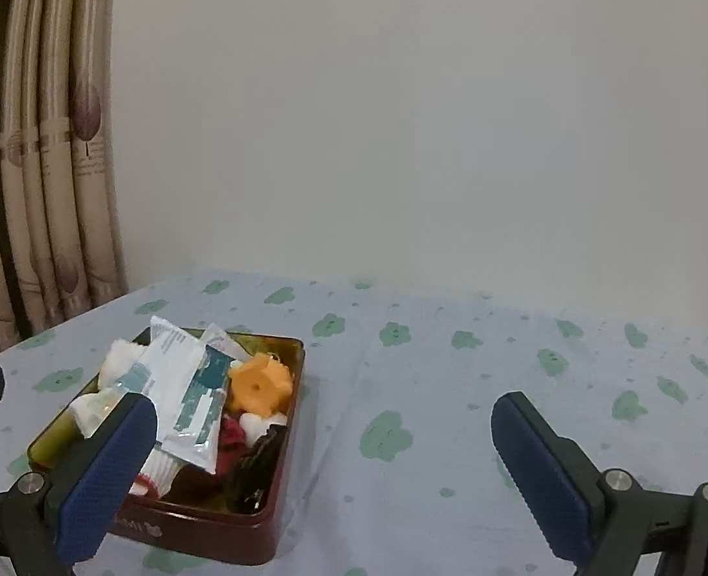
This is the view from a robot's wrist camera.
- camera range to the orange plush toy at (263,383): 307 millimeters.
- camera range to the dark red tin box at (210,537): 188 millimeters.
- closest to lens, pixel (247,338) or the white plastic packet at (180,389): The white plastic packet at (180,389).
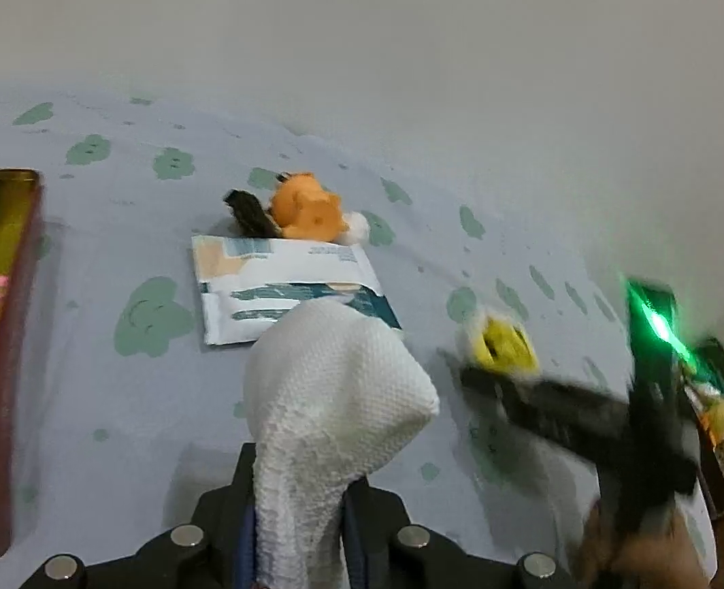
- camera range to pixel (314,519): 87 millimeters.
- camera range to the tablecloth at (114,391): 185 millimeters.
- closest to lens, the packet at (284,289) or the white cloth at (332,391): The white cloth.
